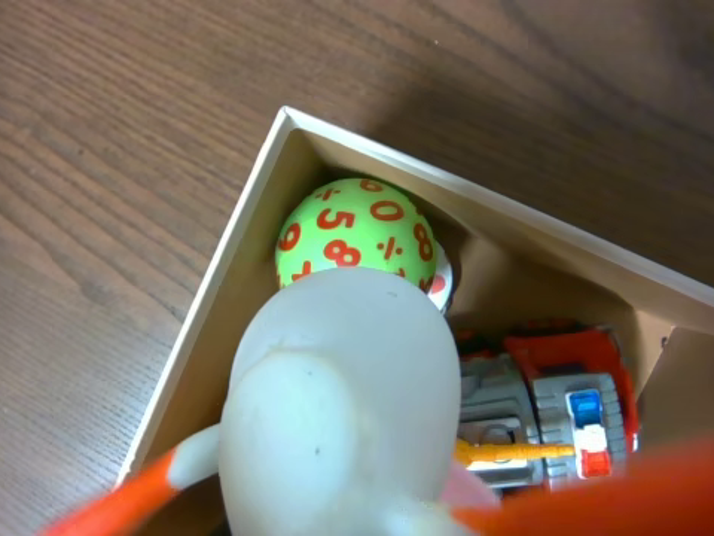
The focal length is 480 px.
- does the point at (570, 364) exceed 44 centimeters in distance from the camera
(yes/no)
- No
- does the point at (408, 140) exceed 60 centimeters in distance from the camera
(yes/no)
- No
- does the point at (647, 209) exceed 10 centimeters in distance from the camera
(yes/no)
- Yes
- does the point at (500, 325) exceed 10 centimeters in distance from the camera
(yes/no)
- Yes
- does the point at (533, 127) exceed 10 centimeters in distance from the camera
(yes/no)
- Yes
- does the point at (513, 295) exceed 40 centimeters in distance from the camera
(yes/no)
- No
